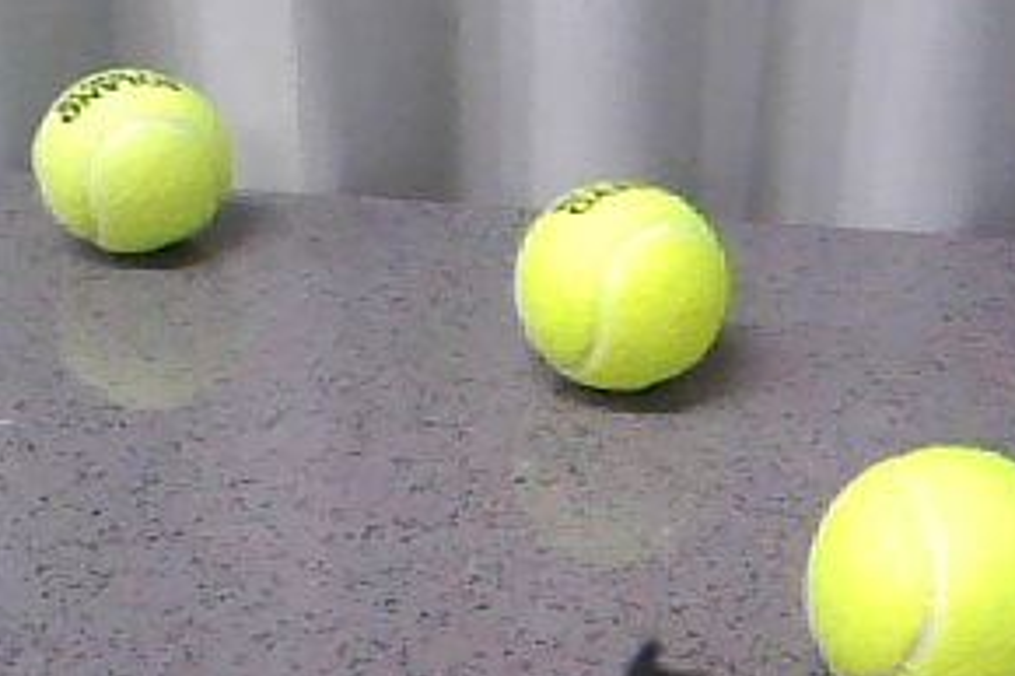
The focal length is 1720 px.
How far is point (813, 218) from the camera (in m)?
0.719
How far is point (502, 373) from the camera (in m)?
0.569
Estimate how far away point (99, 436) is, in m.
0.522
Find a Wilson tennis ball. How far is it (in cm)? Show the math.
Position in the image: (134, 152)
Opposite edges: (33, 159), (229, 159)
Size in the image = 229 − 33 = 196 px
Actual size ≈ 6.8 cm
Depth = focal length × actual size ÷ size in the image = 1720 × 6.8 ÷ 196 = 59.7 cm
